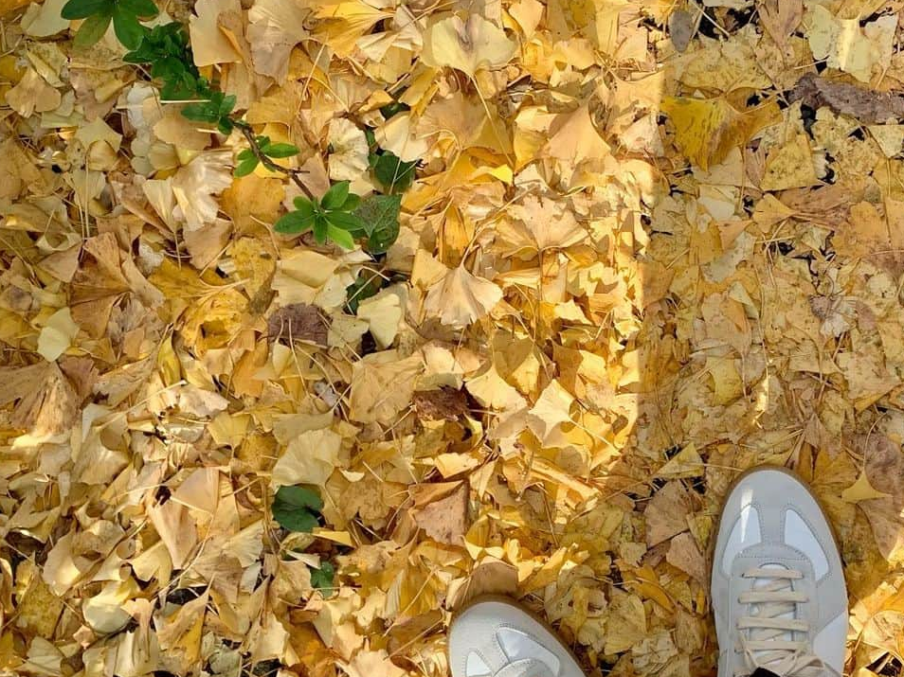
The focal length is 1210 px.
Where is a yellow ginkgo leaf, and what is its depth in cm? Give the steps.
Position in the image: (714, 126)
Edge pixels: (676, 128), (778, 115)
Span in the image = √((778 − 676)² + (128 − 115)²) = 103 px
Real span ≈ 8.5 cm
Depth = focal length × real span / span in the image = 1210 × 8.5 / 103 = 99.9 cm
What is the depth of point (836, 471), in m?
1.012
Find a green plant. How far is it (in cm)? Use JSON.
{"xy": [127, 23], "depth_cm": 93.6}
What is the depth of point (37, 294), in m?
0.986
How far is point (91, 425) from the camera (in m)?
0.984
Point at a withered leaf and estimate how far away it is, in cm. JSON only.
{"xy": [849, 99], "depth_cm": 99.7}
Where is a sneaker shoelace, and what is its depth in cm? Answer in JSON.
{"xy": [776, 631], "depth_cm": 100.9}
